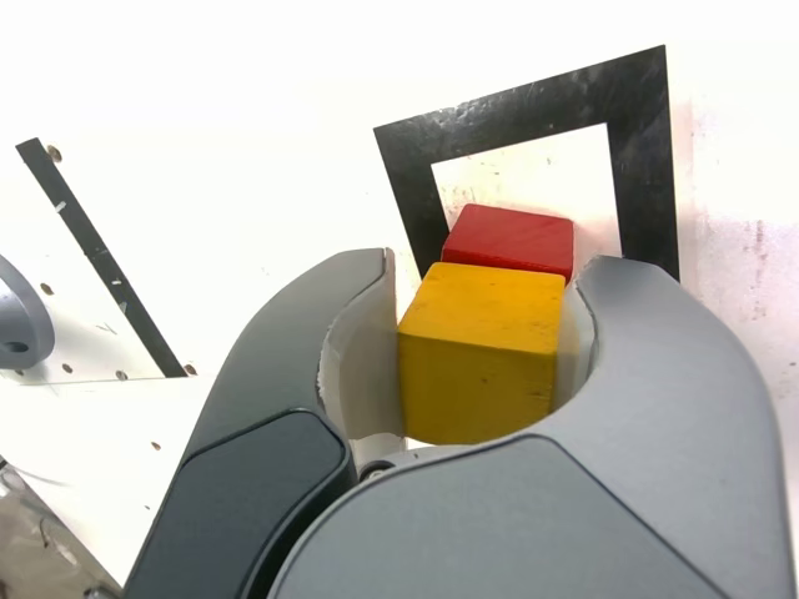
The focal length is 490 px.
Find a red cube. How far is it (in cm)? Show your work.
Position in the image: (512, 241)
Opposite edges: (452, 230), (573, 252)
Size in the image = √((573 - 452)² + (252 - 230)²) = 123 px
Physical size ≈ 3.9 cm
Depth = focal length × physical size / size in the image = 490 × 3.9 / 123 = 15.5 cm
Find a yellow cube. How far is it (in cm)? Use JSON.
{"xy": [481, 356], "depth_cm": 11.4}
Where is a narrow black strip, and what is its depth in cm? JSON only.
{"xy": [101, 250], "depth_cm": 26.6}
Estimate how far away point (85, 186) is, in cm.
24.5
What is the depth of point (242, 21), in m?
0.178
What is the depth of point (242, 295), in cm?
24.9
